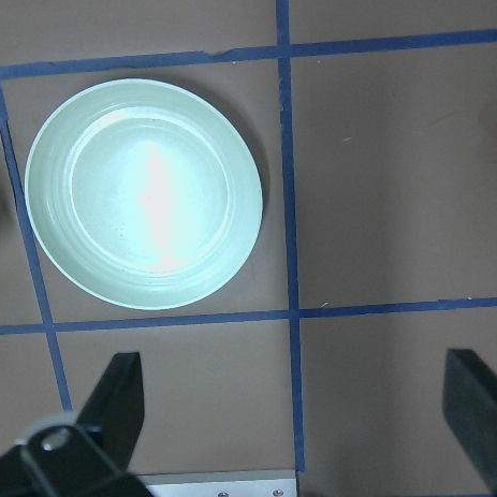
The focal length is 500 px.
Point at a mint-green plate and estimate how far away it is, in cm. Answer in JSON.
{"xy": [144, 192], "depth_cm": 43.4}
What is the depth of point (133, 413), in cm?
13.3
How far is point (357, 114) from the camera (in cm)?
41.7
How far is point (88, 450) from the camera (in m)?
0.096
